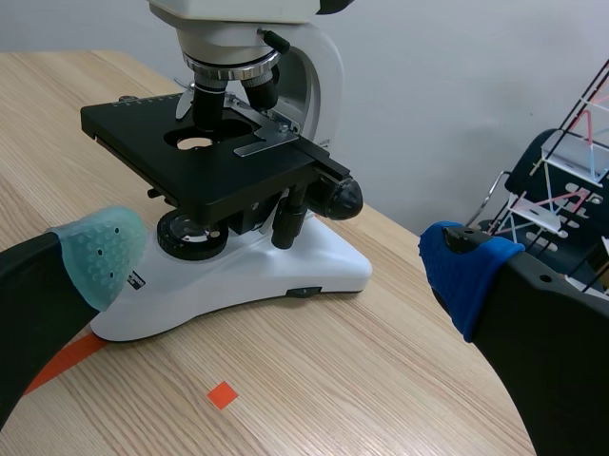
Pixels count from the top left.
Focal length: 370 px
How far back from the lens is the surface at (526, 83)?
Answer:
118.0 centimeters
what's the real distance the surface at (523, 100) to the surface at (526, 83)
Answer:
5.5 centimeters
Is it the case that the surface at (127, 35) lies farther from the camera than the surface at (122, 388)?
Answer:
Yes
